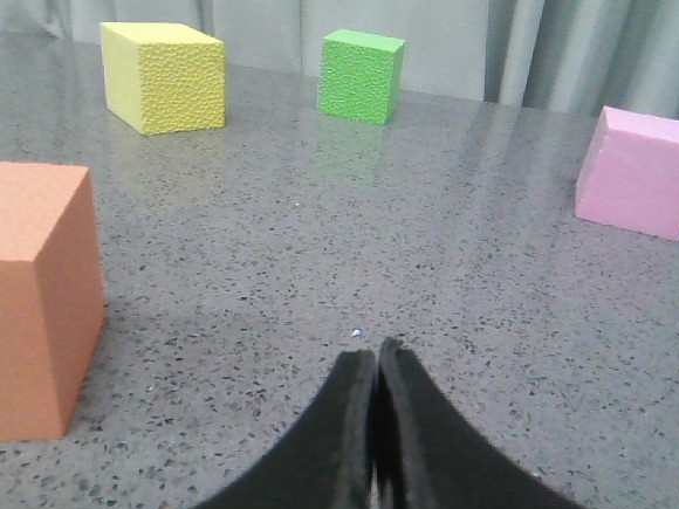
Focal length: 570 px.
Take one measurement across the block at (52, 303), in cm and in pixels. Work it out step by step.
Real size ≈ 8.4 cm
Edge pixels: (52, 165), (52, 438)
Size in pixels = 438 - 165 = 273 px
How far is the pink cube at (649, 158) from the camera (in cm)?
37.0
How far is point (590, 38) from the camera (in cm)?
59.0
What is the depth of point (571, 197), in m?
0.400
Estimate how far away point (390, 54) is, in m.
0.460
